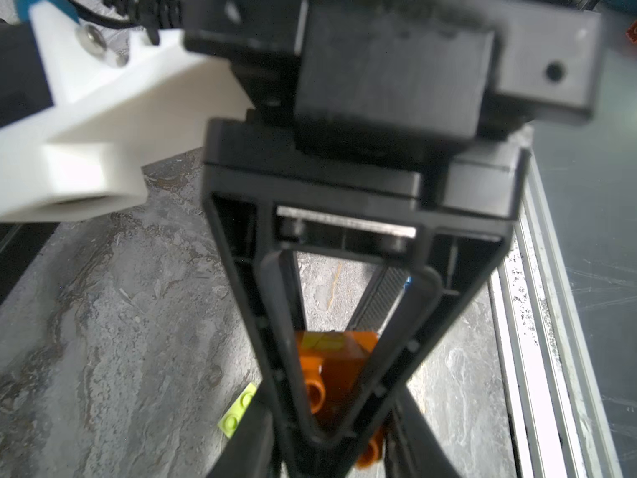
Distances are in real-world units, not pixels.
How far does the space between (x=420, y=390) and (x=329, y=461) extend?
0.615 feet

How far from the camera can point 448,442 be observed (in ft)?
0.744

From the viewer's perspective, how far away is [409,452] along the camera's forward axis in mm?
64

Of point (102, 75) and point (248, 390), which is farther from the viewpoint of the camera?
point (248, 390)

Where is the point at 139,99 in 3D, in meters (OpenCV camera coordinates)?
(-0.052, -0.038, 0.084)

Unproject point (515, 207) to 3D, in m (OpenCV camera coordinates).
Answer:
(0.043, -0.006, 0.058)

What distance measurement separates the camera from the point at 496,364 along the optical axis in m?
0.250

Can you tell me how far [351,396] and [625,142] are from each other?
0.539 metres

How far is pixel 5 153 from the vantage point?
9.3 centimetres

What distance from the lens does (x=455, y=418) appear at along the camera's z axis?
0.765ft

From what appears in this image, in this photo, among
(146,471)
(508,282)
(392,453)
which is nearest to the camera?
(392,453)

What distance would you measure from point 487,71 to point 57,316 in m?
0.309

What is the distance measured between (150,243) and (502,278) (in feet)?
1.115

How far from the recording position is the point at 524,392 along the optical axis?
24.1cm

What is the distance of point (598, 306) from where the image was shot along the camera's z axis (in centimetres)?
27.3

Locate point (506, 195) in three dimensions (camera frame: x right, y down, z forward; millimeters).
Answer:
(41, -9, 57)

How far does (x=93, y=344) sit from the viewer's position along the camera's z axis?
228 mm

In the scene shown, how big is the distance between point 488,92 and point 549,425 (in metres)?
0.303

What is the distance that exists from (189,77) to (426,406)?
0.265 m

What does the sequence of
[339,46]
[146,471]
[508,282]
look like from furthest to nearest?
[508,282], [146,471], [339,46]

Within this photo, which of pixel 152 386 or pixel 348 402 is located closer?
pixel 348 402

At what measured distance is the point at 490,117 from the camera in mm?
52

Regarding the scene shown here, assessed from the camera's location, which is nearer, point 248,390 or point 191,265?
point 248,390
